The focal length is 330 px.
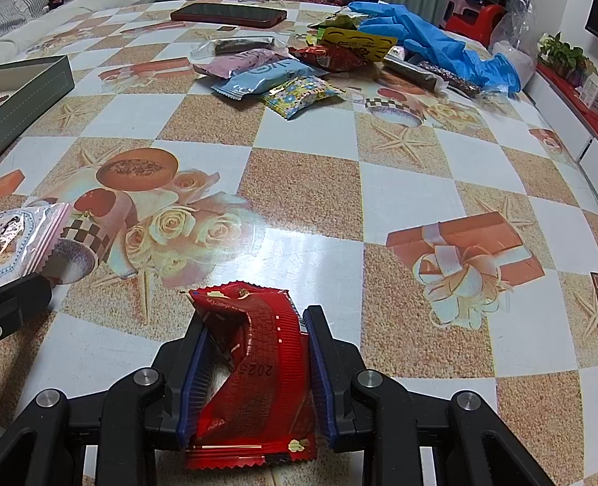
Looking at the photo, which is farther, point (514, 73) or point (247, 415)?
point (514, 73)

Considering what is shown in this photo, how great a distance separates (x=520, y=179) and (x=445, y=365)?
0.551 ft

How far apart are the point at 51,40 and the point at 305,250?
0.550 m

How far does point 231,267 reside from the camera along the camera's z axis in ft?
0.462

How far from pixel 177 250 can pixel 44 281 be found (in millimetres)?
63

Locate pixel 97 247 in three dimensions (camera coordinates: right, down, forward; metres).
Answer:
(-0.096, 0.003, 0.138)

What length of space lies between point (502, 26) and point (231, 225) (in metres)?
2.375

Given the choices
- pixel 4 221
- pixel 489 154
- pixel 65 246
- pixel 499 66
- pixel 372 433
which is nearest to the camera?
pixel 372 433

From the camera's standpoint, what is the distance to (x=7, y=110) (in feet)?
0.541

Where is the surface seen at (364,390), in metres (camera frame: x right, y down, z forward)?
(0.017, 0.037, 0.076)

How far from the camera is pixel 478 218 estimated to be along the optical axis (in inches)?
6.93

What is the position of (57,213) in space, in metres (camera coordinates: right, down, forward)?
(-0.108, -0.013, 0.120)

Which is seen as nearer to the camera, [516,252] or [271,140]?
[516,252]

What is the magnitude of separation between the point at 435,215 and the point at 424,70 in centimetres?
19.0

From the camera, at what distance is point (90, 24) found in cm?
38.4

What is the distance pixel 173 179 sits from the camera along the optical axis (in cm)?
17.0

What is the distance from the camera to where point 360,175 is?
186 millimetres

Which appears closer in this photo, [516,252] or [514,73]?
[516,252]

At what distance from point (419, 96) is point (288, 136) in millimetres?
147

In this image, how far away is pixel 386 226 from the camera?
164 millimetres

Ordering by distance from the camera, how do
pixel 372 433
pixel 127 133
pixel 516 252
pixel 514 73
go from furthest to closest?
pixel 514 73 → pixel 127 133 → pixel 516 252 → pixel 372 433

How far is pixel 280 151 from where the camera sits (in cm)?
19.3

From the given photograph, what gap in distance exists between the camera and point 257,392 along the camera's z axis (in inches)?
3.50
